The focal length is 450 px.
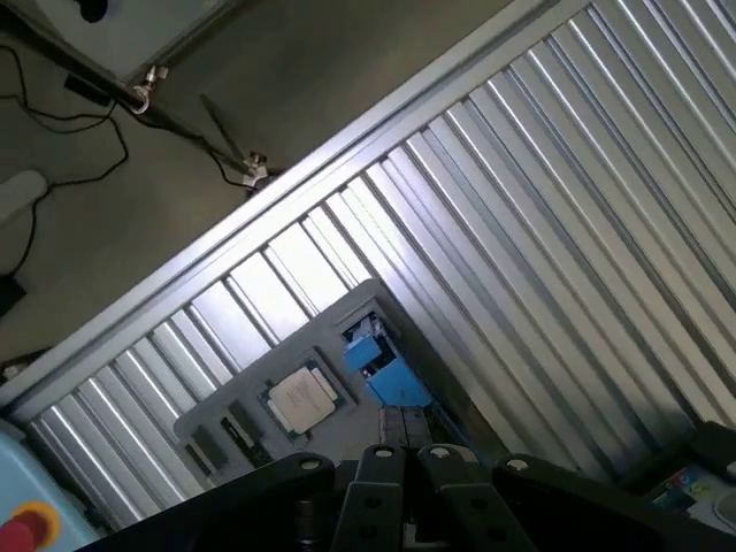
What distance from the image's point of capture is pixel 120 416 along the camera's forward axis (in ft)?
1.208

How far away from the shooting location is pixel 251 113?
1.162 metres

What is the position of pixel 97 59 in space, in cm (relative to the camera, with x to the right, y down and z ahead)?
(-62.2, -51.2, 103.0)

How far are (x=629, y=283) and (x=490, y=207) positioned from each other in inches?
5.01

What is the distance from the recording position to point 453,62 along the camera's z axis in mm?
351

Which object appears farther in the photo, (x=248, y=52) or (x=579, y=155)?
(x=248, y=52)

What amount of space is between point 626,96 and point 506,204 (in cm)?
12.7

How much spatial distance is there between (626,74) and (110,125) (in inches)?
48.67

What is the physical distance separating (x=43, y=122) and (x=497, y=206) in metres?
1.327

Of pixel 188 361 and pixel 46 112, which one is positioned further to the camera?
pixel 46 112

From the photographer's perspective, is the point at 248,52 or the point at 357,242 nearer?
the point at 357,242

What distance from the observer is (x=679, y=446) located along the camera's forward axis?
0.349 metres

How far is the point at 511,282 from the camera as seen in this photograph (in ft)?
1.182

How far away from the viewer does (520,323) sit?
0.362 meters

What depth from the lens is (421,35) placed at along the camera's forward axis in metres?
1.147

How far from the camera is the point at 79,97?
1186 millimetres

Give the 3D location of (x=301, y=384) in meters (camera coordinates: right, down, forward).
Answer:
(-0.050, 0.079, 0.346)

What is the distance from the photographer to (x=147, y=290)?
1.184ft

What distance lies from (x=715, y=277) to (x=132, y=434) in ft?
1.607

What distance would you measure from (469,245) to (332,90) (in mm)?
933

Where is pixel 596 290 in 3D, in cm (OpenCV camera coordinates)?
(18.3, 0.7, 36.0)
